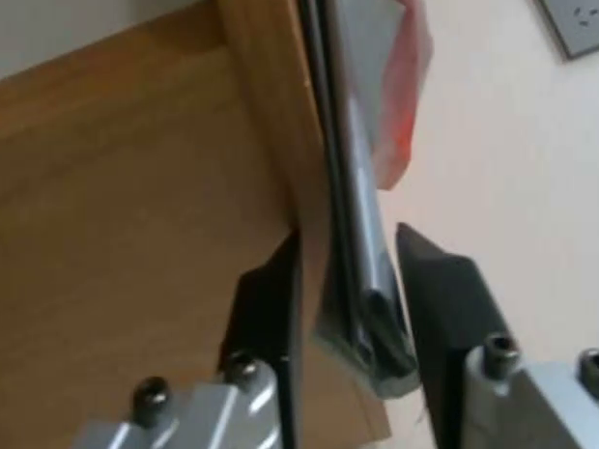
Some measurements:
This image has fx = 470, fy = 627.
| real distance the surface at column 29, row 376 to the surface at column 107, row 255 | 2.6 inches. |
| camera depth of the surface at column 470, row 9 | 19.4 inches. |
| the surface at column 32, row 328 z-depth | 5.8 inches. |
